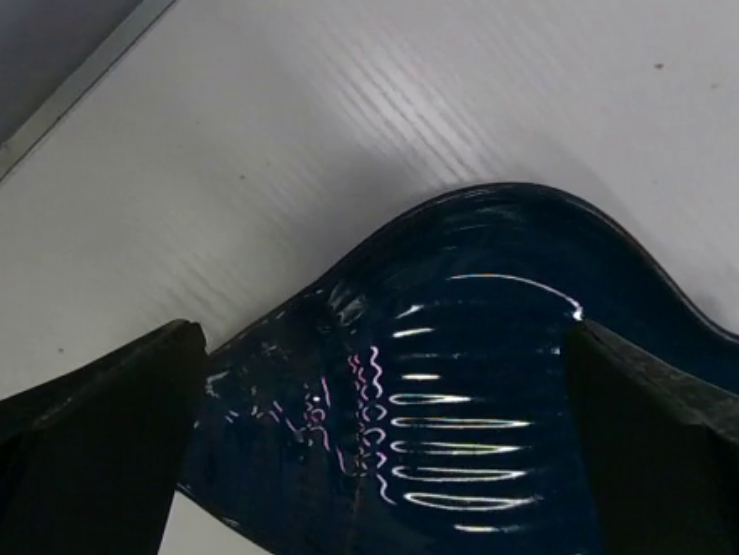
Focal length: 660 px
Work out how far the spot at <659, 166> is from the camera's viewpoint. Answer in centimetres.
21.6 cm.
Find the depth of the plate at <471, 404>. Answer in centimetres.
21.5 cm.
Tell me the distance between the camera and the spot at <501, 238>. Answer in centimetres.
20.1 cm.
The spot at <191, 456> is how far from the camera, in centimetres?
21.3 cm.
If you measured from the camera, would the spot at <141, 463> or the spot at <41, 96> be closer?
The spot at <141, 463>.
What's the as-the-crow-flies distance from the spot at <41, 96> to the plate at <471, 404>, in centimetres?
17.9 cm.
Tell me how far into the scene the spot at <602, 81> sits, measured from the camera. Answer in centimetres.
21.3 cm.
Determine whether the spot at <72, 166> is located at a distance greater than 40 cm from the camera. True or false?
False.
